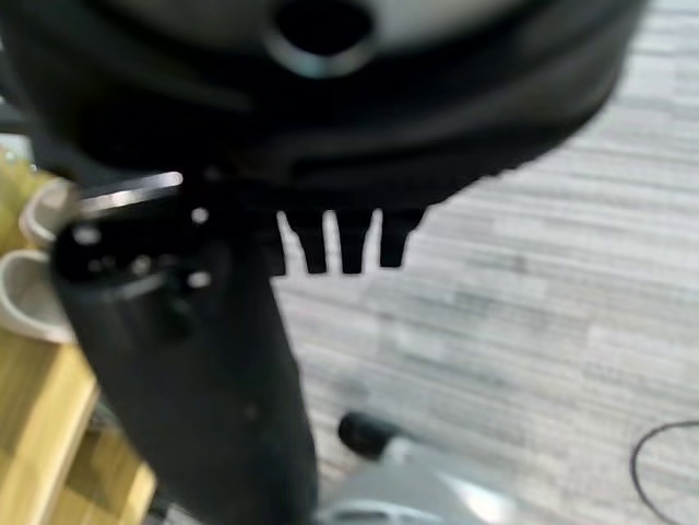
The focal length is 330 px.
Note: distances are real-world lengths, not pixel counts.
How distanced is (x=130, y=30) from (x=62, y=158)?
0.03m

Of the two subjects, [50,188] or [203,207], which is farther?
[50,188]

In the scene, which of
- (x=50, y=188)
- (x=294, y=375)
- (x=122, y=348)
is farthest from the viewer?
(x=50, y=188)

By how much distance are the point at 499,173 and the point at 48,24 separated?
0.219ft

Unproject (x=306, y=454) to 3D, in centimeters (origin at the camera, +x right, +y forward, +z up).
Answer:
(-1.0, 7.8, -4.3)

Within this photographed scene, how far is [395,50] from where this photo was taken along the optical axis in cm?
4.2

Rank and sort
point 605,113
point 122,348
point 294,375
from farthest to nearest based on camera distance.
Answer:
point 605,113
point 294,375
point 122,348

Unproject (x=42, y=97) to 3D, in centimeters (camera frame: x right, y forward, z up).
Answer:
(-4.1, 4.4, 2.4)

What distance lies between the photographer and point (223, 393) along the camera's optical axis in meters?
0.06

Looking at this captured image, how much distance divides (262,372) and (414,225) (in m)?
0.07

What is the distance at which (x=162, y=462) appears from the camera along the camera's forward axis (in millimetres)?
60

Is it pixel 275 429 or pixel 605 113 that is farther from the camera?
pixel 605 113

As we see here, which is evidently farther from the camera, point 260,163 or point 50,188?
point 50,188

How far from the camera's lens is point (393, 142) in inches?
1.99

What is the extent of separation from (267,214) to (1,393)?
19.41 inches

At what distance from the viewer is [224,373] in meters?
0.06

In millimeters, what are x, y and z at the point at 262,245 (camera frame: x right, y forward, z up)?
(-18, 67, 6)

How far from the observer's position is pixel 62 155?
5.1 cm

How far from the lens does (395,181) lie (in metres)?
0.06

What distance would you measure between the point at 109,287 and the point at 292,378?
38mm

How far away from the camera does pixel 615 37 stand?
4.5 cm

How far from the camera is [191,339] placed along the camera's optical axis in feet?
0.17
